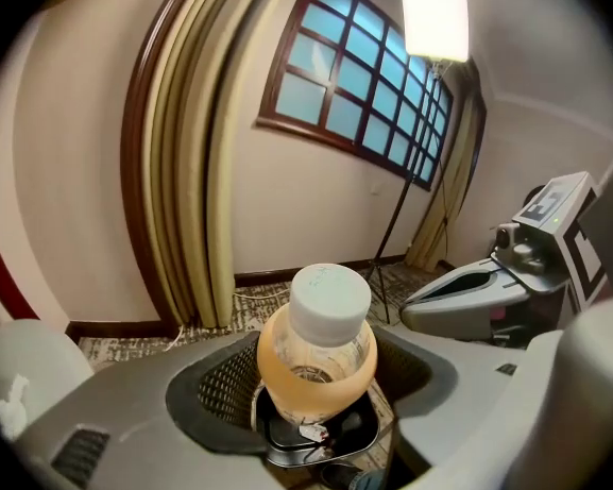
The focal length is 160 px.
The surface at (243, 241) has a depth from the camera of 0.87 m.
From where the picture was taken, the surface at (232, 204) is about 0.74 m away.
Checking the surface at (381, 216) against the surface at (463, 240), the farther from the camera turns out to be the surface at (463, 240).
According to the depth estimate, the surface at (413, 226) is 1.65 m from the camera.
